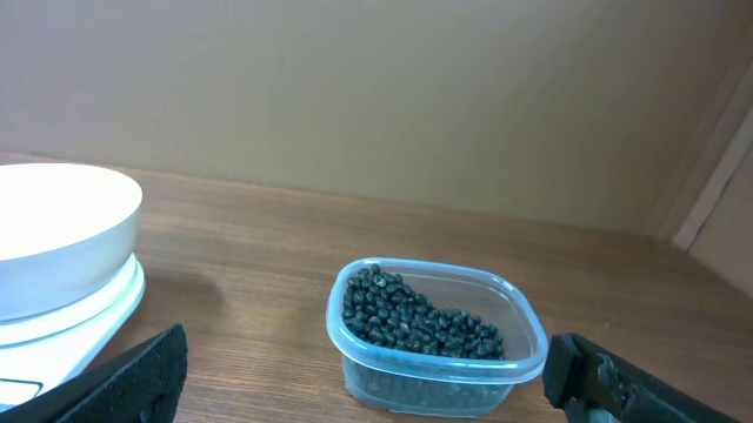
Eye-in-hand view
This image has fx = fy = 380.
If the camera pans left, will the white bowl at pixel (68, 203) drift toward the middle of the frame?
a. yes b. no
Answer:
a. yes
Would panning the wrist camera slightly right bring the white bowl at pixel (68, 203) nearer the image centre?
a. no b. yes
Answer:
a. no
